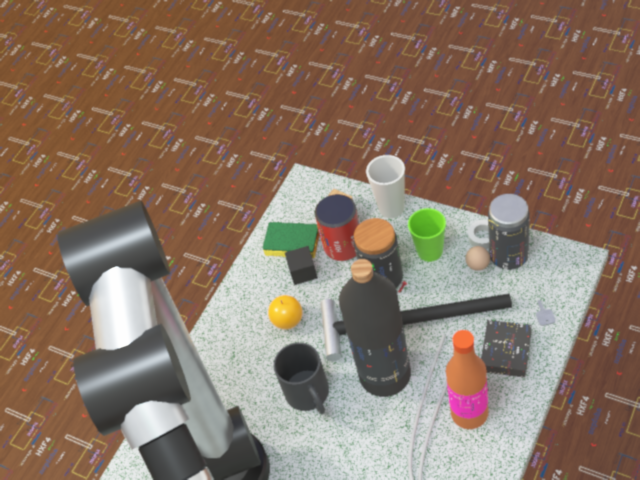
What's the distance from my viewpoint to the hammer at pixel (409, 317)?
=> 168 cm
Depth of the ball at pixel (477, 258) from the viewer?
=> 171 cm
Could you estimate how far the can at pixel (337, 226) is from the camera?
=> 172 cm
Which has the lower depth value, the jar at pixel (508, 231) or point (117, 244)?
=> point (117, 244)
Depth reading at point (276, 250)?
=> 181 cm
